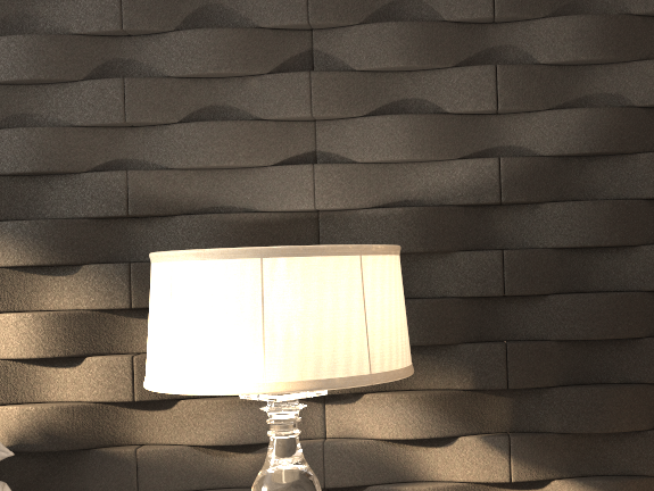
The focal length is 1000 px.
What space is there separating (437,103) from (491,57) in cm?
16

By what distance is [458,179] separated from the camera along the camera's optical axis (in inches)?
84.2

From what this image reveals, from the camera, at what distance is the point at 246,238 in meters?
2.19

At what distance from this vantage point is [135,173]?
7.29 ft

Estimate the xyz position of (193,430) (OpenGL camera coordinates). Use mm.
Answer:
(-282, -398, -2203)

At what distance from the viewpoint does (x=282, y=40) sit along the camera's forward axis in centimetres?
222

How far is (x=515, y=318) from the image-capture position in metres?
2.14

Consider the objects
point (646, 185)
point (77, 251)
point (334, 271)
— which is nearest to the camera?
point (334, 271)

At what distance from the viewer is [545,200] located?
2115mm

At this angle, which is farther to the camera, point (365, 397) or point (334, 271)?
point (365, 397)

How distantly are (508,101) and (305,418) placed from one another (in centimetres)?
82

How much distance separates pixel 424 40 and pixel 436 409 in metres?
0.79

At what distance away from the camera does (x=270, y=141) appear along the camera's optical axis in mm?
2202

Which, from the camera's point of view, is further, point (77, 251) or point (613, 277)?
point (77, 251)

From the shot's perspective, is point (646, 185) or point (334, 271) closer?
point (334, 271)

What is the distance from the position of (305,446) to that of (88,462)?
0.47 metres

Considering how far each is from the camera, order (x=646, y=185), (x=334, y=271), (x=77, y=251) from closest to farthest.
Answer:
(x=334, y=271), (x=646, y=185), (x=77, y=251)

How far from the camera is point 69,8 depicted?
7.46ft

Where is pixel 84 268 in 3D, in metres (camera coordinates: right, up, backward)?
(-0.52, -0.05, -2.25)

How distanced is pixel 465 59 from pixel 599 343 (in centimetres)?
68

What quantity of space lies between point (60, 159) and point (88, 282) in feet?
0.89

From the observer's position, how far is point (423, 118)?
7.01 feet

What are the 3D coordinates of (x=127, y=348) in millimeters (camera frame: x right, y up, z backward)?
(-428, -225, -2258)
